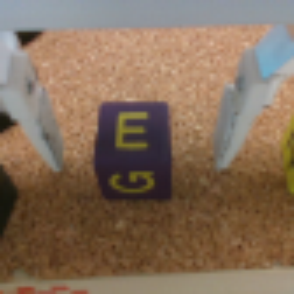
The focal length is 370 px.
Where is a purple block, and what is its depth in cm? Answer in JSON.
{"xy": [134, 152], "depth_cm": 16.2}
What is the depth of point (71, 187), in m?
0.190
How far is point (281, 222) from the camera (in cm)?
17.4
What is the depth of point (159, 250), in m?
0.169
